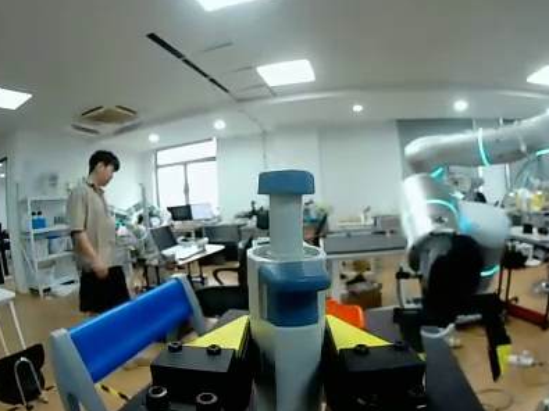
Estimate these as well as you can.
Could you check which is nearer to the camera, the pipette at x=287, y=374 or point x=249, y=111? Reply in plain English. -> Depth-wise, of the pipette at x=287, y=374 and point x=249, y=111, the nearer is the pipette at x=287, y=374.
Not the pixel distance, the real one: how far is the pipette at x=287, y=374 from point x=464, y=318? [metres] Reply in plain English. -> Taking depth into account, the pipette at x=287, y=374 and point x=464, y=318 are 2.53 m apart.
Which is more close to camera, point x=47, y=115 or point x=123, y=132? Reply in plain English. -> In the comparison between point x=47, y=115 and point x=123, y=132, the closer to the camera is point x=47, y=115.
